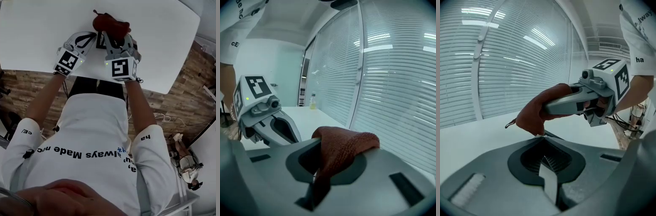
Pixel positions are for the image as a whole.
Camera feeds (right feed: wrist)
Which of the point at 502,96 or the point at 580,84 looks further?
the point at 502,96

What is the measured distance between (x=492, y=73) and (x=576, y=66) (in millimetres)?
1365

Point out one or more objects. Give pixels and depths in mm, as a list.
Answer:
- cloth (537, 113): 117 mm

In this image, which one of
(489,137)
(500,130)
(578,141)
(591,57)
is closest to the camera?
(489,137)

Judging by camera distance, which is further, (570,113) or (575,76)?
(575,76)

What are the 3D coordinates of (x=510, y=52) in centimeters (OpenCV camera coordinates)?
(-22.5, -34.2, 27.6)

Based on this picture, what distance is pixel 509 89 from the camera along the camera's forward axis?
0.352 metres

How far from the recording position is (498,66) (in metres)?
0.263

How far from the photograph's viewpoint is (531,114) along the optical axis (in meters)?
0.114

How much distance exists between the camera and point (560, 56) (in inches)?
24.89

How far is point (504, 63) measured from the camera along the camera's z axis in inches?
10.91

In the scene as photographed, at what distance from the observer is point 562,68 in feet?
2.372

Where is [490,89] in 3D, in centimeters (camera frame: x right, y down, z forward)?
(-31.4, -10.2, 26.7)

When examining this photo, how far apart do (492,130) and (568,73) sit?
1069 millimetres

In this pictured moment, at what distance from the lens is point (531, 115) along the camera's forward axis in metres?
0.114

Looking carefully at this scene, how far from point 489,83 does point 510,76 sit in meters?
0.132

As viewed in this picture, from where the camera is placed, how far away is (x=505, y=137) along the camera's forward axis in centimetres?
19.6

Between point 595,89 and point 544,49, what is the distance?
603 millimetres
